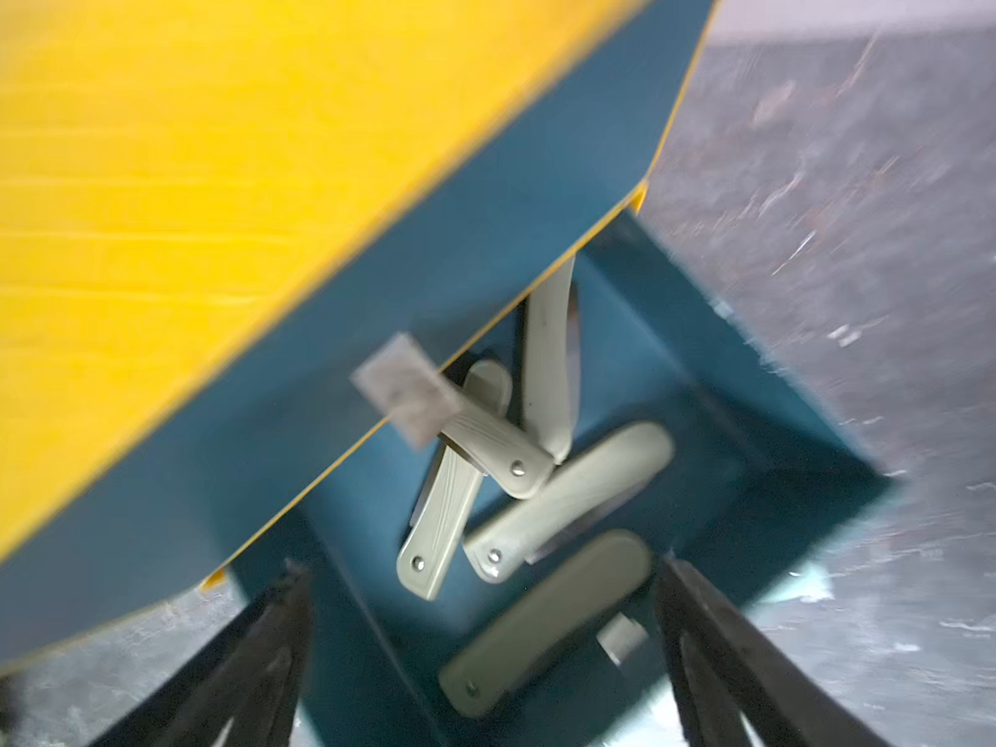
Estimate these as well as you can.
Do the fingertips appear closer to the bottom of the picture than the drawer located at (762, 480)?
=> Yes.
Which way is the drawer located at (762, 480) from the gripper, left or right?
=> I'd say right.
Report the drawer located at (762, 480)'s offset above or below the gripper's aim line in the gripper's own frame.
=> Move the gripper 34 millimetres down.
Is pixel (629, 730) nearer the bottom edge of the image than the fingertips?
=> Yes.
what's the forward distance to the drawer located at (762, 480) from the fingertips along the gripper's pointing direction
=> Close to 71 millimetres.
